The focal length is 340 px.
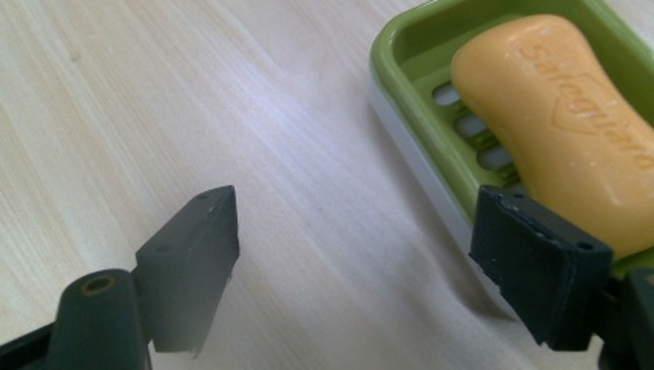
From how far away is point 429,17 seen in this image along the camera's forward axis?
0.425 feet

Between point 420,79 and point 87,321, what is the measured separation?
0.475 ft

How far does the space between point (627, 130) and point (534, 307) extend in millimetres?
74

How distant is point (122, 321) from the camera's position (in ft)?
0.179

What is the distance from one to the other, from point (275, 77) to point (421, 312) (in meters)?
0.126

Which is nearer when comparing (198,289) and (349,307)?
(198,289)

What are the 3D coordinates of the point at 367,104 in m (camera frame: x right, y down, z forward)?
(0.020, -0.038, 0.159)

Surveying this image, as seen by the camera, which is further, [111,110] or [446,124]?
[111,110]

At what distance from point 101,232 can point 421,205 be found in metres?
0.140

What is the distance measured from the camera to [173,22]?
180mm

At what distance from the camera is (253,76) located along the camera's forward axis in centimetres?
16.7

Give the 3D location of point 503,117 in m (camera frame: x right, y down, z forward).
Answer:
(0.063, -0.024, 0.119)

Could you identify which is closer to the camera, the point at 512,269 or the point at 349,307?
the point at 512,269

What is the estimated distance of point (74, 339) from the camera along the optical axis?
0.051 metres

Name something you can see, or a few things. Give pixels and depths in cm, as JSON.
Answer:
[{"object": "soap", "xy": [573, 125], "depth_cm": 10.8}, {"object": "green dish", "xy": [409, 47], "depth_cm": 13.8}]

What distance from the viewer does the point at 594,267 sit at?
0.207 feet

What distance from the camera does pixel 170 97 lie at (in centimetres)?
16.6

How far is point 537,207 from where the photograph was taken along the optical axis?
0.259ft
